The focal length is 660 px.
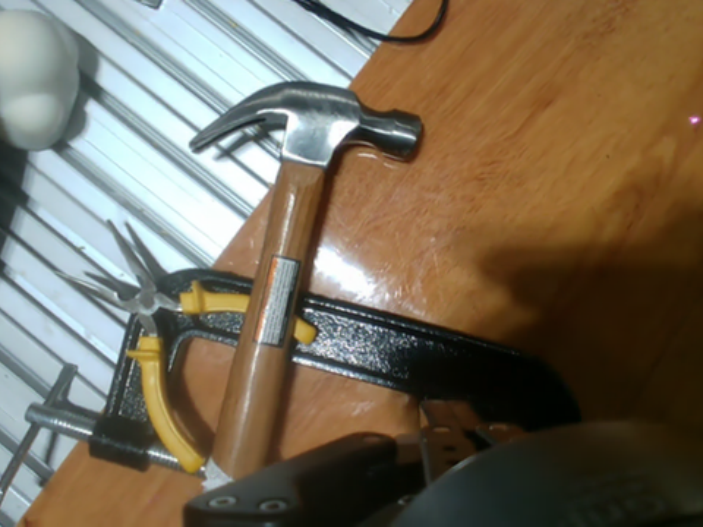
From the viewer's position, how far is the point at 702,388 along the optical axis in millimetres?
423

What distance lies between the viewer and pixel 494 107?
0.432 metres

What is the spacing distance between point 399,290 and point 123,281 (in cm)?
18.8

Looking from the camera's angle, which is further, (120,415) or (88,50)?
(88,50)

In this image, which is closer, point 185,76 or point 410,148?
point 410,148

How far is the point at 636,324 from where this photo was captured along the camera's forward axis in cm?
42.5

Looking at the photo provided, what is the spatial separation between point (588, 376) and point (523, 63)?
0.205 metres

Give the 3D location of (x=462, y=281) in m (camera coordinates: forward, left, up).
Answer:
(0.432, -0.072, -0.012)

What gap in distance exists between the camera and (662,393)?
1.393 feet

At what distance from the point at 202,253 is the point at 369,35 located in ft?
0.598

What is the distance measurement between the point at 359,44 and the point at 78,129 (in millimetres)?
200

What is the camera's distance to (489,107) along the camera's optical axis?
17.01 inches

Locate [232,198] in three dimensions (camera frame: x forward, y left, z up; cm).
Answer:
(44.6, 8.1, 4.4)

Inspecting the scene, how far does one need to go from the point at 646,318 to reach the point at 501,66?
185mm

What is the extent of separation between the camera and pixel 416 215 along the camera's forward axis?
1.426 feet

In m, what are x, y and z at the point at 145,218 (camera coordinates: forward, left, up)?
(0.449, 0.141, 0.031)

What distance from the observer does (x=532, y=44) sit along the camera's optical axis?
43.1 cm

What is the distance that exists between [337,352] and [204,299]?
92mm

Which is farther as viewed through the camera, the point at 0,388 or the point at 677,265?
the point at 0,388

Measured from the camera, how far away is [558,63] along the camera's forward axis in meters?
0.429

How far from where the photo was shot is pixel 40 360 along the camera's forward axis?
1.488 ft
